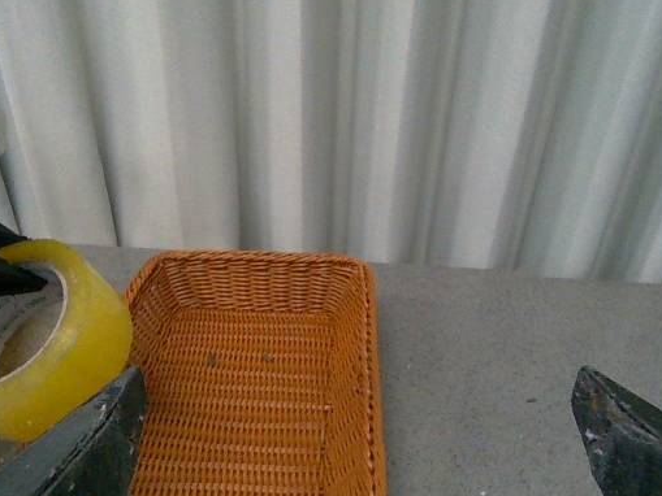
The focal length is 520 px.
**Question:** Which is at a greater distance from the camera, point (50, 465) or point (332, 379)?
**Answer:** Point (332, 379)

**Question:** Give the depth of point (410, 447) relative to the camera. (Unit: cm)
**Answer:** 42.6 cm

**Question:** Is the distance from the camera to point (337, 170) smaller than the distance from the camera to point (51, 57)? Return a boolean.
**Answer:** False

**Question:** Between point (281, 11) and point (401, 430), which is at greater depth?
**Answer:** Point (281, 11)

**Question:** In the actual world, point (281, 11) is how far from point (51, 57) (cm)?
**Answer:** 26.6 cm

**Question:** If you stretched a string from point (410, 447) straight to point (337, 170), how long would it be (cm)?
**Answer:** 37.6 cm

